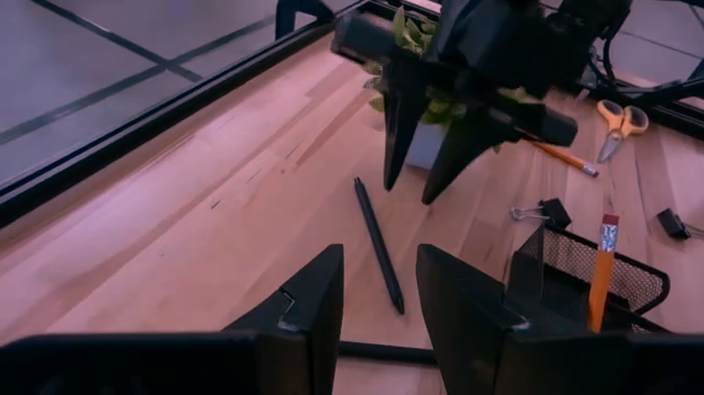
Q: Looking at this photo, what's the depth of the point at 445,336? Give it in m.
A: roughly 0.084 meters
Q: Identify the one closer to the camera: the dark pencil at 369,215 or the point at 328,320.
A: the point at 328,320
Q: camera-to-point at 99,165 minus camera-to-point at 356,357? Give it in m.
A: roughly 0.065 meters
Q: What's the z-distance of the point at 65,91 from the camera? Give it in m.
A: roughly 1.630 meters
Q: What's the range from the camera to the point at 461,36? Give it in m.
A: roughly 0.217 meters
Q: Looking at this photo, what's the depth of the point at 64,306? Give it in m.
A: roughly 0.233 meters
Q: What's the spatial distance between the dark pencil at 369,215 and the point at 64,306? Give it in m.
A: roughly 0.234 meters
